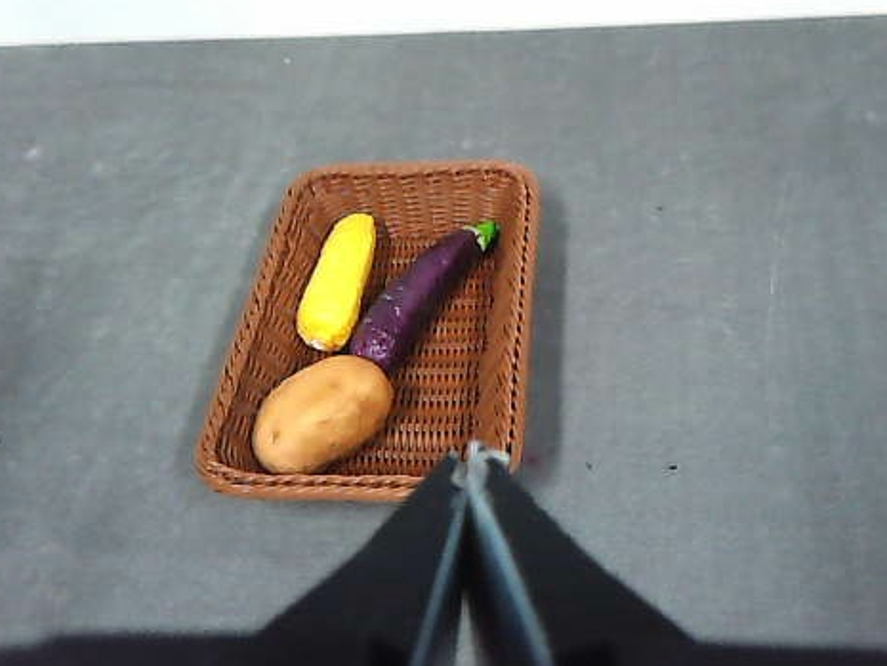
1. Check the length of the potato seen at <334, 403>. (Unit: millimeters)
89 millimeters
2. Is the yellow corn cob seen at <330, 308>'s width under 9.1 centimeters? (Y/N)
Y
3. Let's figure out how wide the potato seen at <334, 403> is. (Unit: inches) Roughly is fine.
2 inches
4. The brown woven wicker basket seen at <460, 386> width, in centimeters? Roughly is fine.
19 centimeters
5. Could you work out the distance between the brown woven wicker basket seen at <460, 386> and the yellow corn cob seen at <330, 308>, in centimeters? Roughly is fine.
10 centimeters
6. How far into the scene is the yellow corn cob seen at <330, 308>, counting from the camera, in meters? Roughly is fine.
0.58 meters
